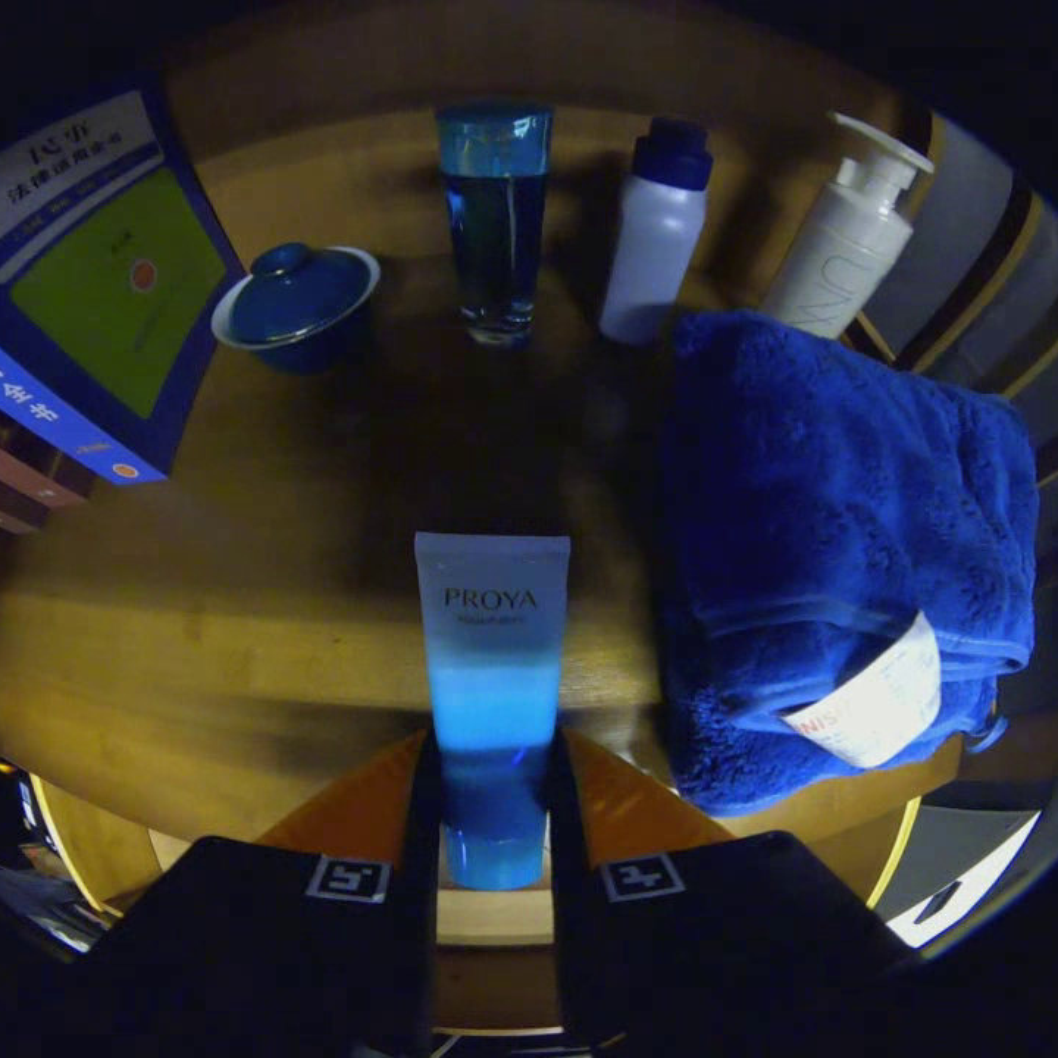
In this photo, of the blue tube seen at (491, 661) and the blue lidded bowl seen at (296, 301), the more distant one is the blue lidded bowl.
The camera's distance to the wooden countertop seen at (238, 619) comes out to 17.1 centimeters.
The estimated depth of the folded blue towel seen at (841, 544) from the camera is 10.1 centimeters.
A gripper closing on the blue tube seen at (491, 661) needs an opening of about 3.1 centimeters.
